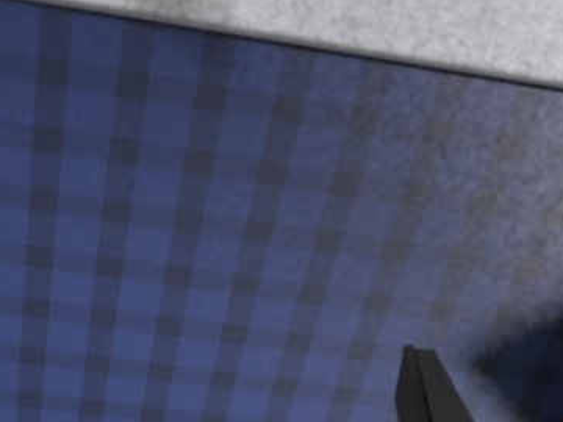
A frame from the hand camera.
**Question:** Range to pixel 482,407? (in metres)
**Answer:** 0.22 m

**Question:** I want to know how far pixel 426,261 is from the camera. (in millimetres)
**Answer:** 197 mm

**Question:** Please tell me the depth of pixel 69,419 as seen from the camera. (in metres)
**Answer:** 0.22 m

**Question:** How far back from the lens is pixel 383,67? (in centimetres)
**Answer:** 17 cm

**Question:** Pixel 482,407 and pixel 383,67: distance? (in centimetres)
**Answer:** 9 cm

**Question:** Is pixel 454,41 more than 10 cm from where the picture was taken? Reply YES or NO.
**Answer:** YES

